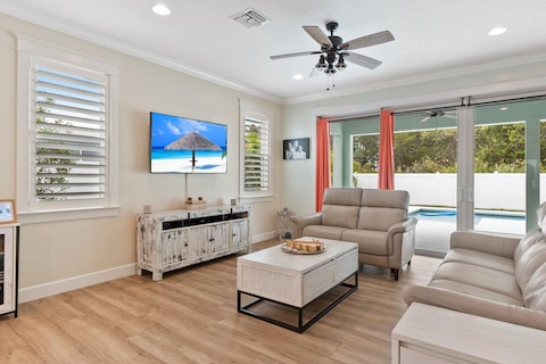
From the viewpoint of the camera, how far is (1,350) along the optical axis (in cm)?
223

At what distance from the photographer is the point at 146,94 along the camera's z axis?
3.98m

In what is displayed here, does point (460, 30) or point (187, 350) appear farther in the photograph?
point (460, 30)

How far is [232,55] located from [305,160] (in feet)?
8.67

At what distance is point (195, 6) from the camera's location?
2.84 meters

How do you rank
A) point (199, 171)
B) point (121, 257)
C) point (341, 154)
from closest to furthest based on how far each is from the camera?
point (121, 257)
point (199, 171)
point (341, 154)

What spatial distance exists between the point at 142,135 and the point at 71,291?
6.21 ft

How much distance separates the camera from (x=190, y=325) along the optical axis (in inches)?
102

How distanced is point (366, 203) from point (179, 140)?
2813 mm

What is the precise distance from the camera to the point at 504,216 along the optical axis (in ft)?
14.4

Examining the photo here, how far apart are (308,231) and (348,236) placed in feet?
1.98

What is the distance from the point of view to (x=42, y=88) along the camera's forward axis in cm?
308

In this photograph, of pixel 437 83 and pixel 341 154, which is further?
pixel 341 154

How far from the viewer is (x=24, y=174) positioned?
300 cm

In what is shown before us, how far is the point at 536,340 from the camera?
4.41 ft

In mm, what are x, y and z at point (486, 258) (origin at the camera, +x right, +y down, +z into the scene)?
(1943, 694, 2898)

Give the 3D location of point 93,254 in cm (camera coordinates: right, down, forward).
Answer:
(-199, 80, 353)

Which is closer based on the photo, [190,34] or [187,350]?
[187,350]

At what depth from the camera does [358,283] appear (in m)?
3.62

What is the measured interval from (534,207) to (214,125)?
453cm

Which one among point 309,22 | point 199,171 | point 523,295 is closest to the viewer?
point 523,295

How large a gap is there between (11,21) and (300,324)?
3.76 meters

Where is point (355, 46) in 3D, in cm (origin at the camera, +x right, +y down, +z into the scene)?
(74, -123, 279)
